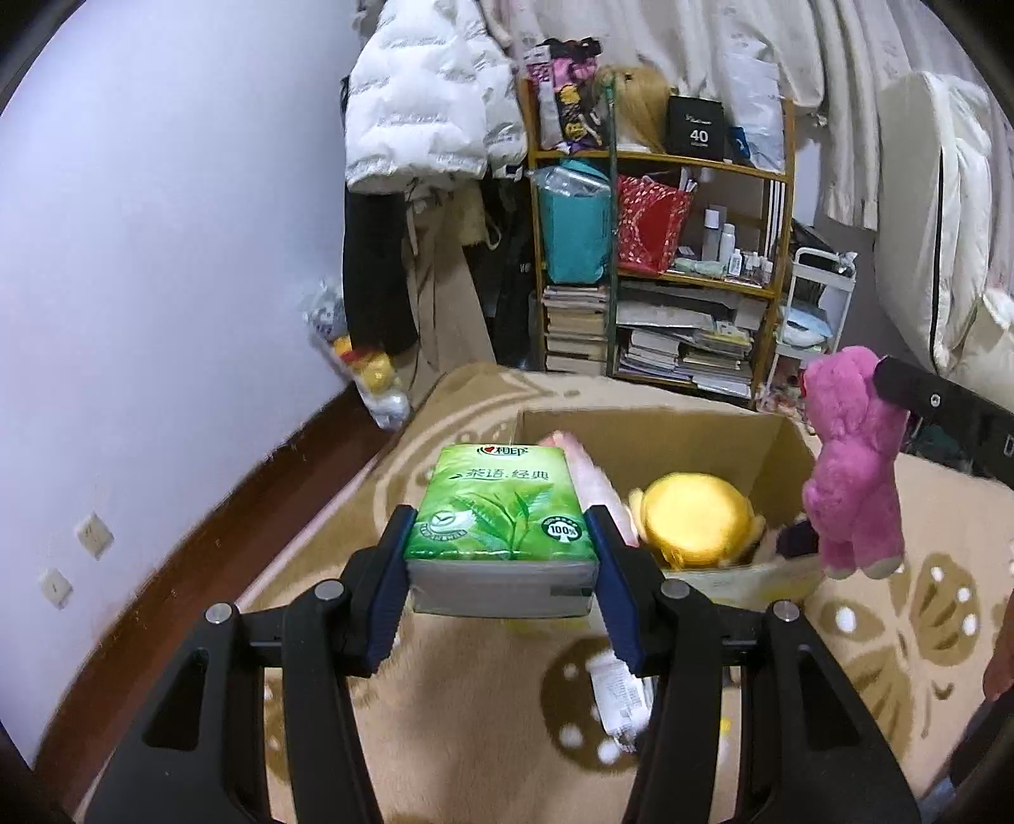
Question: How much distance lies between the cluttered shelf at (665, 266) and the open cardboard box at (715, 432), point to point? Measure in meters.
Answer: 0.785 m.

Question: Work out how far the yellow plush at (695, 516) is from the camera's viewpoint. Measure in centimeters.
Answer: 25.3 cm.

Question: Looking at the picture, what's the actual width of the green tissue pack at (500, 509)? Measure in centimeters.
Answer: 4.9 cm.

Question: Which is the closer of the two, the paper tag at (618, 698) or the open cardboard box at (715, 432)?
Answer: The paper tag.

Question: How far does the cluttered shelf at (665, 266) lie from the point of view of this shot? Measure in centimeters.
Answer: 91.6 cm.

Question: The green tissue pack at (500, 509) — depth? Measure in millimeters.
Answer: 113 mm.

